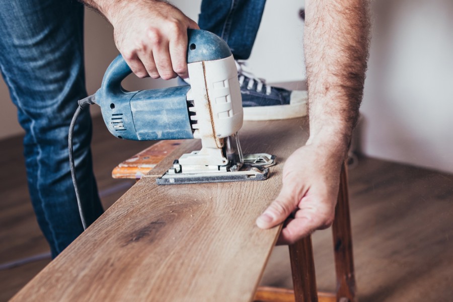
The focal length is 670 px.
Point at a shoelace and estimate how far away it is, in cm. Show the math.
Position in the image: (250, 78)
Edge pixels: (234, 61), (270, 94)
Size in the image = √((270 − 234)² + (94 − 61)²) = 49 px
Real size ≈ 7.6 cm
Depth = focal length × real size ÷ size in the image = 670 × 7.6 ÷ 49 = 103.9 cm
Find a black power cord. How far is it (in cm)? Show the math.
Position in the image: (69, 147)
Edge pixels: (80, 99), (83, 228)
Size in the image = √((83 − 80)² + (228 − 99)²) = 129 px
Real size ≈ 17.4 cm
Depth = focal length × real size ÷ size in the image = 670 × 17.4 ÷ 129 = 90.4 cm
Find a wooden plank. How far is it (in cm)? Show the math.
Position in the image: (145, 160)
Edge pixels: (113, 177), (181, 140)
Size in the image = √((181 − 113)² + (177 − 140)²) = 77 px
Real size ≈ 11.8 cm
Depth = focal length × real size ÷ size in the image = 670 × 11.8 ÷ 77 = 102.7 cm
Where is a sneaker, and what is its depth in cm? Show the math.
Position in the image: (266, 98)
Edge pixels: (177, 78), (306, 111)
Size in the image = √((306 − 177)² + (111 − 78)²) = 133 px
Real size ≈ 21.0 cm
Depth = focal length × real size ÷ size in the image = 670 × 21.0 ÷ 133 = 105.8 cm
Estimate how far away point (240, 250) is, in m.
0.684
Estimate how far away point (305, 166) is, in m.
0.764
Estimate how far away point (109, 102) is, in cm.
85.6
